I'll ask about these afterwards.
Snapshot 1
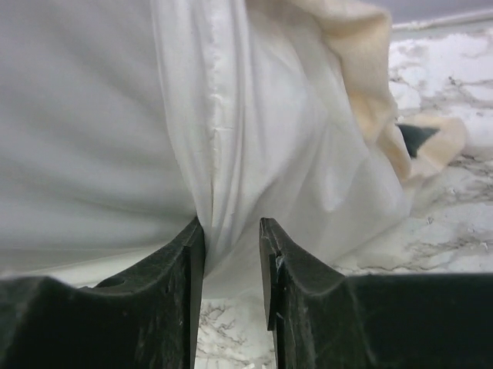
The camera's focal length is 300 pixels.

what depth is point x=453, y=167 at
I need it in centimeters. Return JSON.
{"value_cm": 37.5}

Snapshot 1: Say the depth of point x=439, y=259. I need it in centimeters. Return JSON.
{"value_cm": 34.7}

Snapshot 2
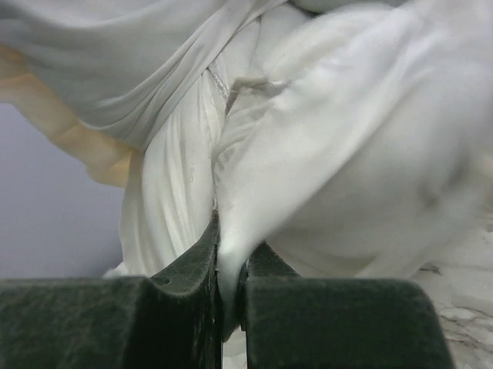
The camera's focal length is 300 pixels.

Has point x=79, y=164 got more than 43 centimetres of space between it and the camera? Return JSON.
{"value": true}

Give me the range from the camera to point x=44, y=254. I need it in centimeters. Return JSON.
{"value_cm": 60.6}

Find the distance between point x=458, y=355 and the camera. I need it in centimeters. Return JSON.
{"value_cm": 33.0}

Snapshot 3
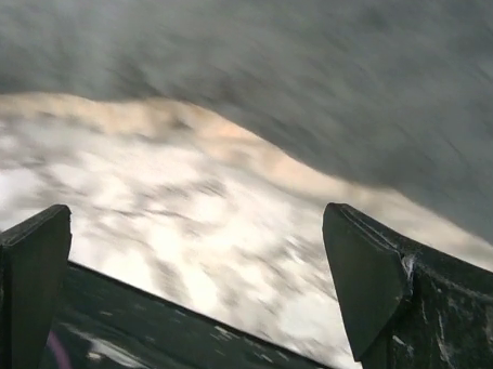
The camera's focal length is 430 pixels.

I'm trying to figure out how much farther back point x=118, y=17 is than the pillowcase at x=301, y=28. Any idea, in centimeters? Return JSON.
{"value_cm": 4.7}

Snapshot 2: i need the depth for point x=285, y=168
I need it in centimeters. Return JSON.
{"value_cm": 7.9}

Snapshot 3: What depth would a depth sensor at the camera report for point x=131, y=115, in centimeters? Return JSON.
{"value_cm": 38.6}

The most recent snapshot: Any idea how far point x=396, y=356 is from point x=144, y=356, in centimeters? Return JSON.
{"value_cm": 35.3}

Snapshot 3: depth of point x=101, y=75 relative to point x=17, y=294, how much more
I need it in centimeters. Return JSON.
{"value_cm": 18.5}

